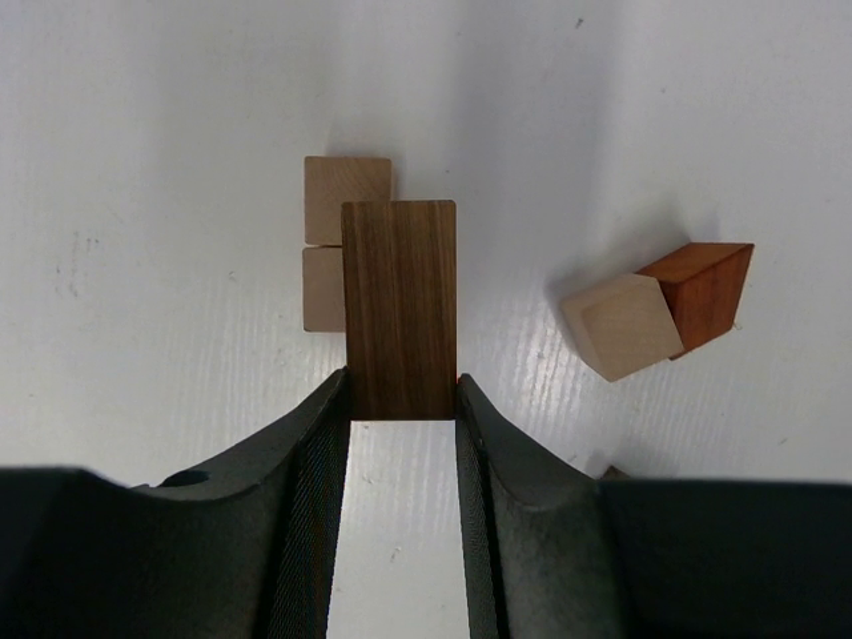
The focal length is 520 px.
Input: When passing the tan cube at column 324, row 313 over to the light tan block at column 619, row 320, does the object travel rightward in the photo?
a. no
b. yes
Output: b. yes
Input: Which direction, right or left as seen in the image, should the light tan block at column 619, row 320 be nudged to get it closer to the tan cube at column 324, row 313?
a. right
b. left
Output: b. left
